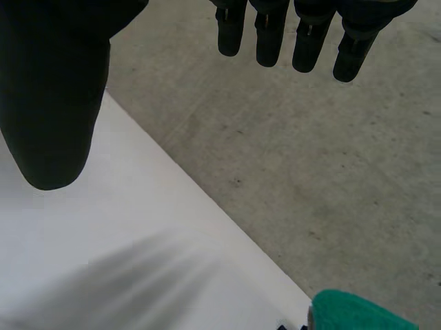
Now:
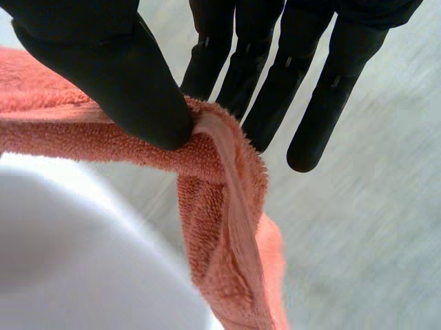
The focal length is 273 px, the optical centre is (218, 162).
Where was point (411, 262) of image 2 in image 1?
[415, 188]
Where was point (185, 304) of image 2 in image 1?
[207, 211]
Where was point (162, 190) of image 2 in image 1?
[188, 116]
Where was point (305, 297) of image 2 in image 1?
[313, 214]
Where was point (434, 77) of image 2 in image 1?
out of view
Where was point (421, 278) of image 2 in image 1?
[422, 202]
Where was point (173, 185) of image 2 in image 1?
[198, 112]
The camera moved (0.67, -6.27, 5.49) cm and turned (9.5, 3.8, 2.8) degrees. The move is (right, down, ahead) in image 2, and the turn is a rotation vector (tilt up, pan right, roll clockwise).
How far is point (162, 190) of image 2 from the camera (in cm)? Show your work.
Same point in image 1: (188, 116)
Lens distortion: small
Corrected for the turn = (188, 116) rotated by (-9.5, -3.8, -2.8) degrees = (169, 163)
Disparity in y = 163 - 190 = -27 px
Pixels from centre = 163 - 162 = 1 px
Depth = (focal length * move down - pixels from centre * move ahead) / disparity = (273 * (-6.27) - 1 * 5.49) / (-27) = (-1711.71 - 5.49) / (-27) = -1717.2 / (-27) = 63.6 cm
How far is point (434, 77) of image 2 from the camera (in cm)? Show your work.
Same point in image 1: out of view, so can't triangulate
Estimated depth ~ 53.9 cm
